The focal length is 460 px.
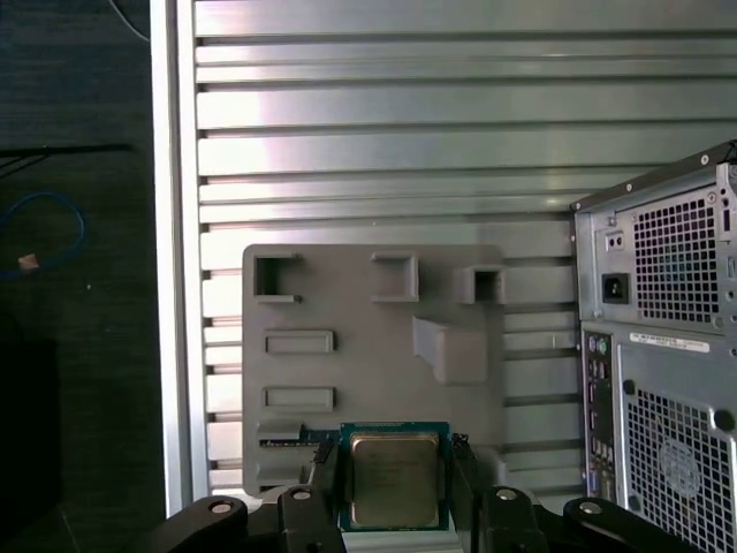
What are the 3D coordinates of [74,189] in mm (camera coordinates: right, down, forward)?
(-791, -249, 1210)

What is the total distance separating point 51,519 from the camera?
1.17 m

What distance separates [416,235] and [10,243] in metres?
1.28

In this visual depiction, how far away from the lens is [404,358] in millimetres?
381

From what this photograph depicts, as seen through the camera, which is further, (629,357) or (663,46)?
(663,46)

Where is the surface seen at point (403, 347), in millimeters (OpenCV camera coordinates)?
(29, 54, 381)

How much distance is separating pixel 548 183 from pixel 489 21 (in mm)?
153

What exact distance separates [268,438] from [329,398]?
56 mm

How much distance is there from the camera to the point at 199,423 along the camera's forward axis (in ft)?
1.24

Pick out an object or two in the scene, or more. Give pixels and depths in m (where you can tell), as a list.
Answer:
- grey plastic tray [381,347]: 0.380 m
- computer case [667,347]: 0.278 m
- slotted aluminium table [381,139]: 0.392 m
- blue cable [82,228]
- cpu [395,477]: 0.149 m

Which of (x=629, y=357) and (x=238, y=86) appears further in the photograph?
(x=238, y=86)

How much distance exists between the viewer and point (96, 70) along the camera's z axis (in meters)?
1.22

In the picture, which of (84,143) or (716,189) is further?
(84,143)

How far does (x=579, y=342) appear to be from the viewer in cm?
39.2

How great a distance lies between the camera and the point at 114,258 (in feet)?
3.96

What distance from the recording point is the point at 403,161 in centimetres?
39.2

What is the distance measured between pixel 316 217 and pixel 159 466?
109.1 cm

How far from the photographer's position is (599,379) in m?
0.36
